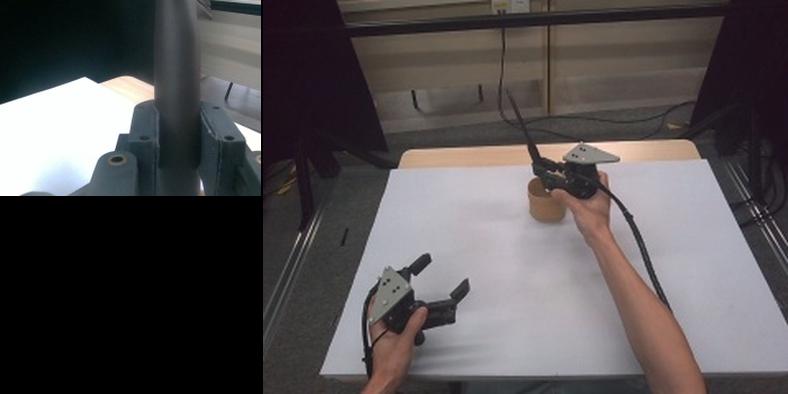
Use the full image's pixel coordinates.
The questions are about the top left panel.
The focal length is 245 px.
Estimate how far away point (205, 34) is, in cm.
150.1
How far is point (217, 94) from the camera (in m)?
1.99
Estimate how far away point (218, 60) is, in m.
1.51
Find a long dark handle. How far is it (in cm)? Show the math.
Location: (176, 85)
Edge pixels: (157, 107), (199, 106)
Span in pixels = √((199 - 157)² + (107 - 106)²) = 42 px
True span ≈ 1.6 cm
Distance = focal length × true span / span in pixels = 245 × 1.6 / 42 = 9.3 cm
